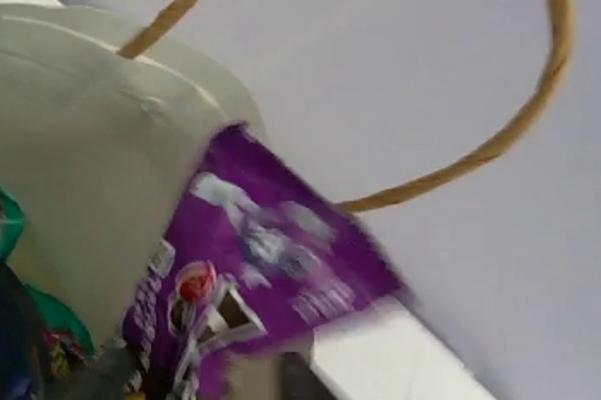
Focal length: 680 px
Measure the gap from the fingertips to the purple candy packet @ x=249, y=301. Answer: roughly 34 millimeters
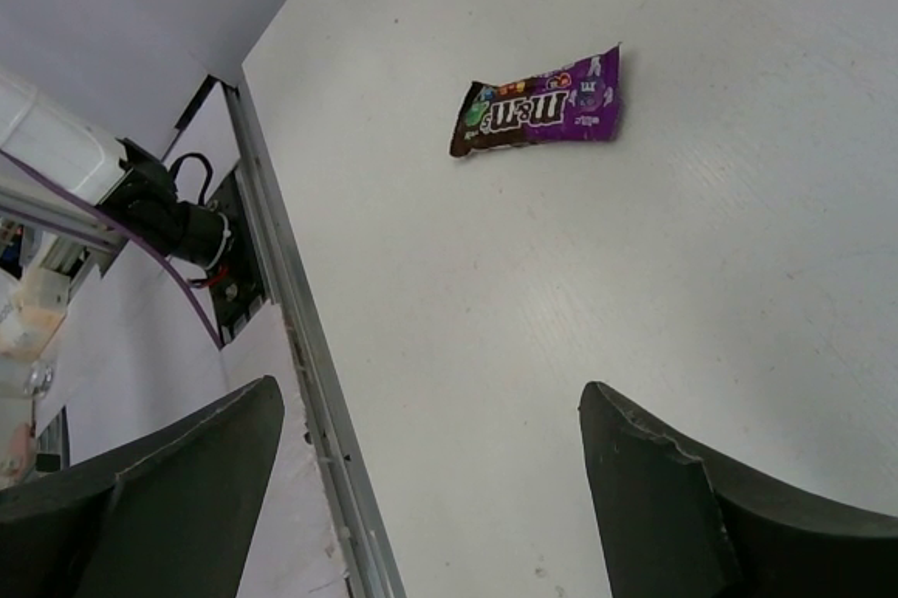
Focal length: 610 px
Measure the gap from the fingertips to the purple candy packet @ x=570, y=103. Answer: roughly 307 millimeters
